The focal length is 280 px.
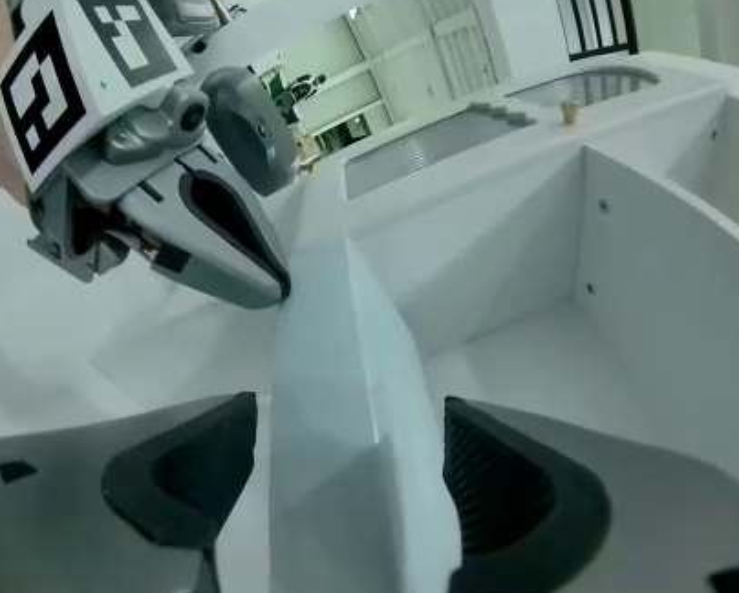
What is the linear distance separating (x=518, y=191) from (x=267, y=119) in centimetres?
90.8

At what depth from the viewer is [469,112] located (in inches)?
14.67

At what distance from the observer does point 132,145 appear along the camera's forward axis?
84mm

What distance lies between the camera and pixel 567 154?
0.722 ft

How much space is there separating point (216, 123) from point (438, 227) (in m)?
0.793

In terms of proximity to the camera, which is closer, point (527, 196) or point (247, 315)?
point (527, 196)

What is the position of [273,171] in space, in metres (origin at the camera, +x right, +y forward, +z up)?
(-0.325, 0.837, 0.422)

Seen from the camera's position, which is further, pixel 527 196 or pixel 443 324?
pixel 443 324

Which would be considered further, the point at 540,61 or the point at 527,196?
the point at 540,61

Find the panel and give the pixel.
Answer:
(350, 390)

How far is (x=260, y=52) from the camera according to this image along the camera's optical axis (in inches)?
41.00

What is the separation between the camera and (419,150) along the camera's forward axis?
33.6 cm

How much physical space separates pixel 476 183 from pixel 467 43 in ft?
7.190

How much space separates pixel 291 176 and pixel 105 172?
1.004 m

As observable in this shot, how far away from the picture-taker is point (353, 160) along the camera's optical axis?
0.411 m

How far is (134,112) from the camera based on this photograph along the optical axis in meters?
0.083

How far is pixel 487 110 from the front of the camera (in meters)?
0.345

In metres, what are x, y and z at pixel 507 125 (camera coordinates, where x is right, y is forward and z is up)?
(0.178, 0.288, 0.209)
